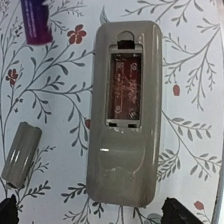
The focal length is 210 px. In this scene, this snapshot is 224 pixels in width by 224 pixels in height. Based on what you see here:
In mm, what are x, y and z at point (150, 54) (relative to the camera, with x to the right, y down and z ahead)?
(26, -37, 138)

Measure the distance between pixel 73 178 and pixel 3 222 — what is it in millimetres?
92

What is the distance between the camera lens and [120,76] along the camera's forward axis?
0.144m

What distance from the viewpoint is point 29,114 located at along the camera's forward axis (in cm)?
17.8

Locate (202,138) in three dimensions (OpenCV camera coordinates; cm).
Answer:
(6.6, 1.9, 14.6)

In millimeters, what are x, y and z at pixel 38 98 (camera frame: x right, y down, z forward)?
(-64, -11, 177)

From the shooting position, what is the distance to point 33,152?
171mm

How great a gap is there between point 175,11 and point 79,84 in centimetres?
10.0

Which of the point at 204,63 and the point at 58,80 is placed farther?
the point at 58,80

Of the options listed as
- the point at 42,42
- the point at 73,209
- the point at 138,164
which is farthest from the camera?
the point at 73,209

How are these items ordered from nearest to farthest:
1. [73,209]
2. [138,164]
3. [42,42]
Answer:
[42,42] → [138,164] → [73,209]

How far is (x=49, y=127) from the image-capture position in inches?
6.78

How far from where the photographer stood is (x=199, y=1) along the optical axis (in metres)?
0.153

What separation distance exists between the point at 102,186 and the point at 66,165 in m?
0.042

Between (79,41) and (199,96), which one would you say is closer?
(199,96)

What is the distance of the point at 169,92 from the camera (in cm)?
15.4

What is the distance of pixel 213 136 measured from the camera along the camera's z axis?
0.473 ft

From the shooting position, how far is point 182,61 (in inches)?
6.05

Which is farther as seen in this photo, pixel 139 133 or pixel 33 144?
pixel 33 144

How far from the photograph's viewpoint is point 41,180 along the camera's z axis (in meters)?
0.170

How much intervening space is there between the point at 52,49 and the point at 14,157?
101 millimetres

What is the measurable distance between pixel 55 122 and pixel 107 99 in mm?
55

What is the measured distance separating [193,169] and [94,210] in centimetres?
8.2
